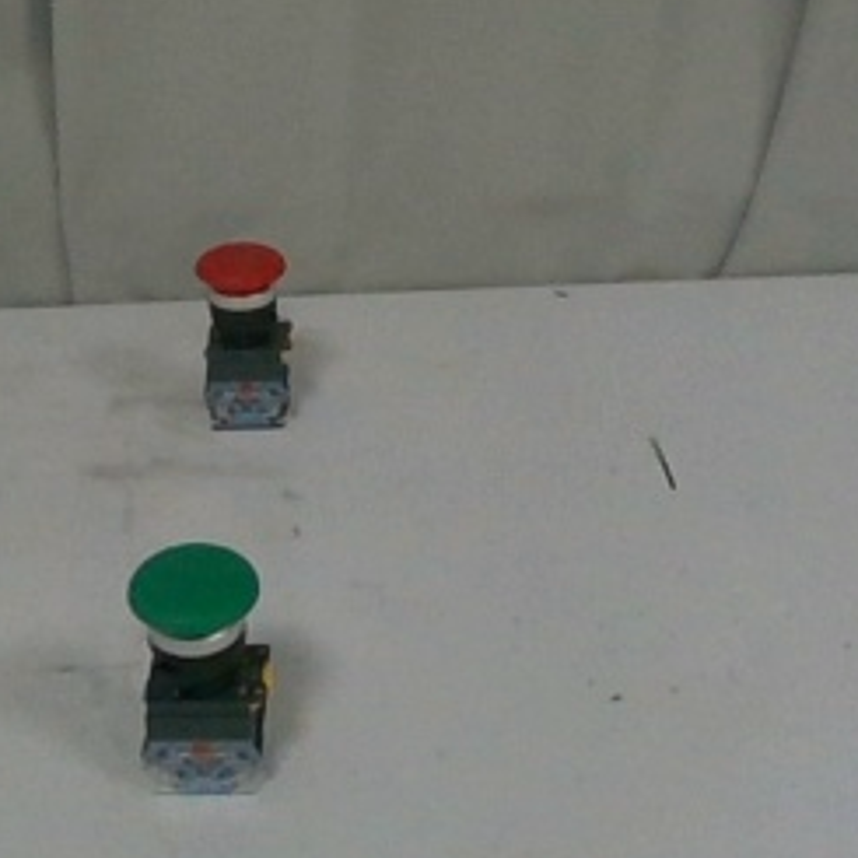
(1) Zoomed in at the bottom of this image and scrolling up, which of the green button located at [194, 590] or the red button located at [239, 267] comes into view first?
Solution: the green button
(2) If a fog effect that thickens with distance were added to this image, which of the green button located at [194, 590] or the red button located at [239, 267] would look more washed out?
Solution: the red button
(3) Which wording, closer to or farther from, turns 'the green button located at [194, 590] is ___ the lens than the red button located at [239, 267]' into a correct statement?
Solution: closer to
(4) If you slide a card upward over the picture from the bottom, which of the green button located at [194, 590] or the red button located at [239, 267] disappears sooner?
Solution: the green button
